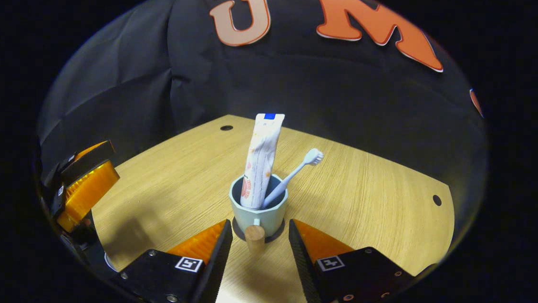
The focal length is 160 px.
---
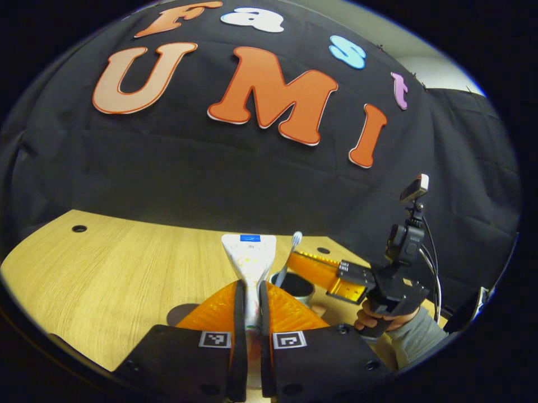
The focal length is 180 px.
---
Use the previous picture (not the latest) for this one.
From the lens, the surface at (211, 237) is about 0.099m away.
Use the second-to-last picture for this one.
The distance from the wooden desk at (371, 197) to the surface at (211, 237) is 0.286m.
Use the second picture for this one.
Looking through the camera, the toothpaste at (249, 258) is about 0.134m away.
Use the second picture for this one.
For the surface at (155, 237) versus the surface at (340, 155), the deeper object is the surface at (340, 155).
